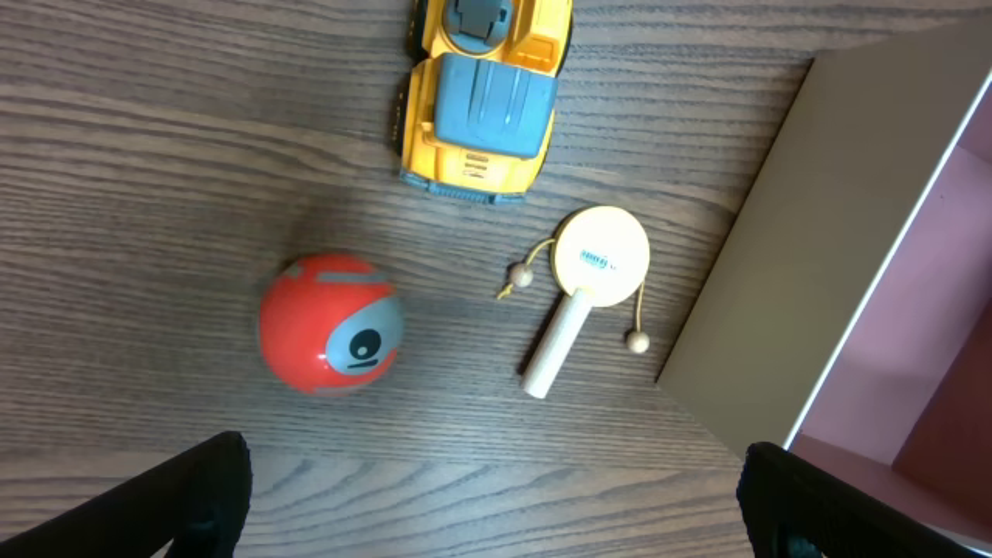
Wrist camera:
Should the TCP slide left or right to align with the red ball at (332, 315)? Left
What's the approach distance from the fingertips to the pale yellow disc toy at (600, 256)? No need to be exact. 157 millimeters
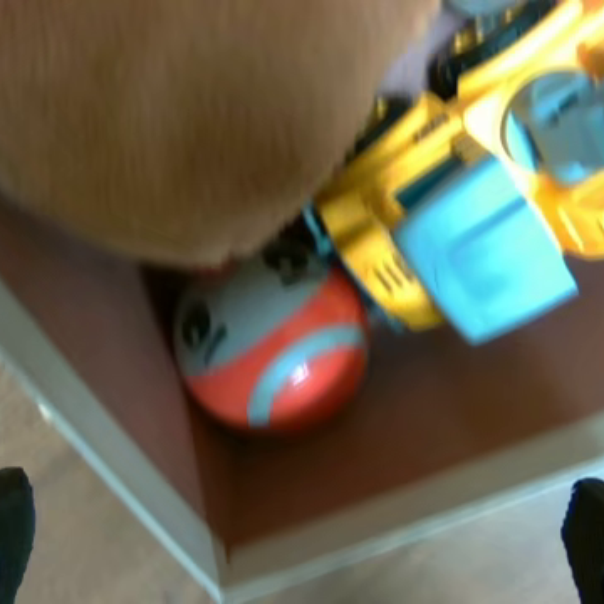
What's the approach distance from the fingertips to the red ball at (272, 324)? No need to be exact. 56 millimeters
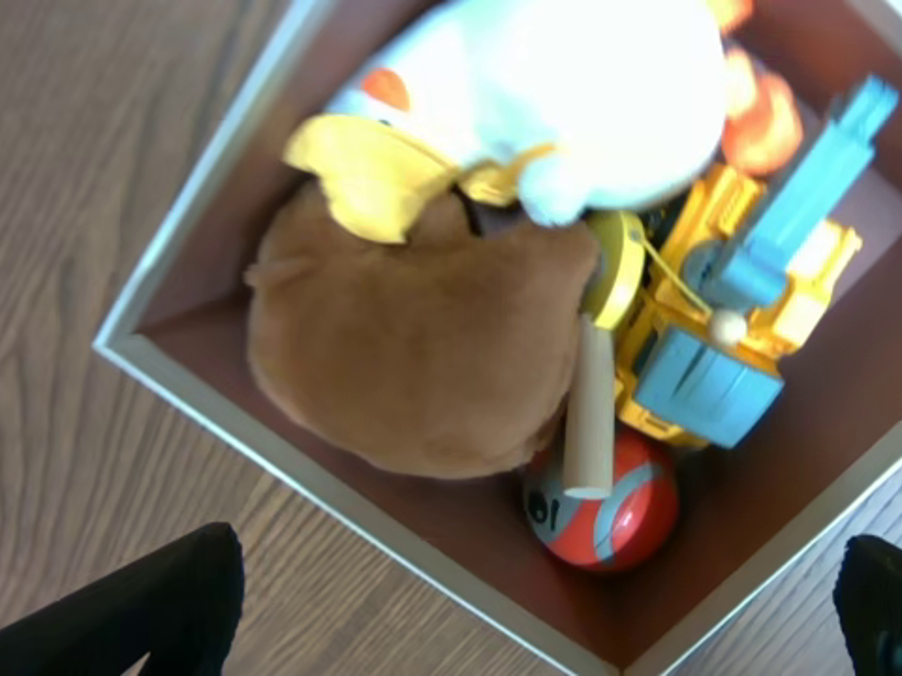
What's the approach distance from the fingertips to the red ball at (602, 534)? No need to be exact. 89 millimeters
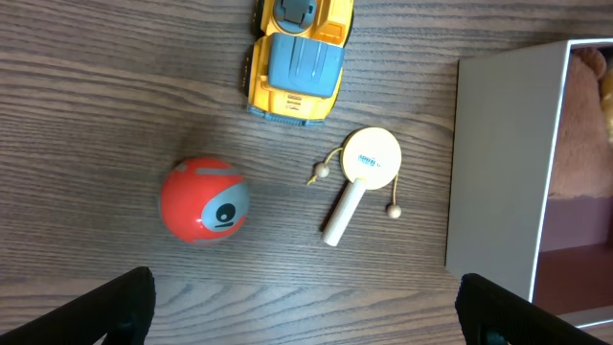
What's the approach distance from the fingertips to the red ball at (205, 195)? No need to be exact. 90 millimeters
